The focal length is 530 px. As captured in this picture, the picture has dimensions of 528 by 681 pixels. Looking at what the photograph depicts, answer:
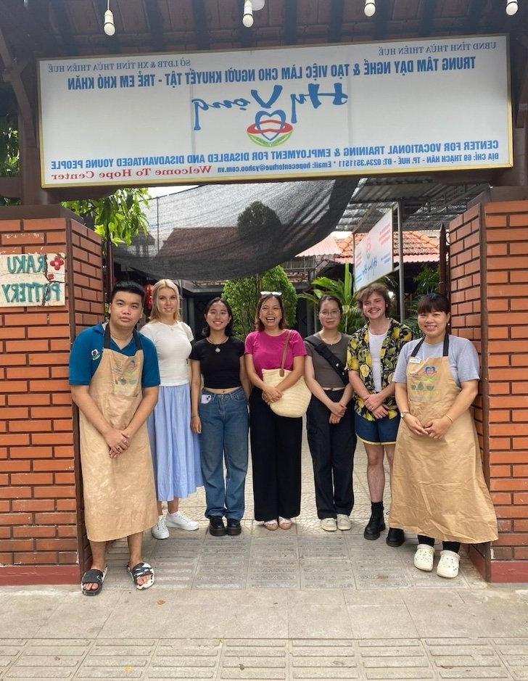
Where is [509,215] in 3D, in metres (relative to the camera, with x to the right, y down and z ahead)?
(1.50, -0.76, 3.21)

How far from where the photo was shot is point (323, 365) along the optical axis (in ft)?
13.2

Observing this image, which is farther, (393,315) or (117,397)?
(393,315)

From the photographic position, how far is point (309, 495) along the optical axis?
504 centimetres

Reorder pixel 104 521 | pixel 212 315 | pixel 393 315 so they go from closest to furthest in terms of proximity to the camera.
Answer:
pixel 104 521, pixel 212 315, pixel 393 315

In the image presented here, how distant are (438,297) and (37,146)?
2744 mm

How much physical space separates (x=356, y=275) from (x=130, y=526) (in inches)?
202

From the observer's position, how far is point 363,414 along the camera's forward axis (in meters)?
3.83

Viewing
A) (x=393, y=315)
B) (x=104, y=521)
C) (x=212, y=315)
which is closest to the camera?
(x=104, y=521)

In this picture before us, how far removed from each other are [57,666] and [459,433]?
252 centimetres

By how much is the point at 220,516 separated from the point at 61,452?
4.45ft

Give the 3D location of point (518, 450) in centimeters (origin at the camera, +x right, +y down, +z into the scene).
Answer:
(156, 68, 323)

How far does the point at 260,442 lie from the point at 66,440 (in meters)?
1.41

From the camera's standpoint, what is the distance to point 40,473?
10.8 feet

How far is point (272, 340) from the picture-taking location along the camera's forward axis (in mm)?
4004

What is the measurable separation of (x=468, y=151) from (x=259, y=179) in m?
1.31

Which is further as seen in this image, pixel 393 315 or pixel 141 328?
pixel 393 315

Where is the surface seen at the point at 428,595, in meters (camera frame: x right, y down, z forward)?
(0.95, 1.48, 3.06)

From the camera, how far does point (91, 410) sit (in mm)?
3131

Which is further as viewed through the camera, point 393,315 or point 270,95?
point 393,315

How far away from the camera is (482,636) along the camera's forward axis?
104 inches

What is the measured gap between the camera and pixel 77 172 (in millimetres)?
3391

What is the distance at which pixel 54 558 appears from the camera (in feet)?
10.8
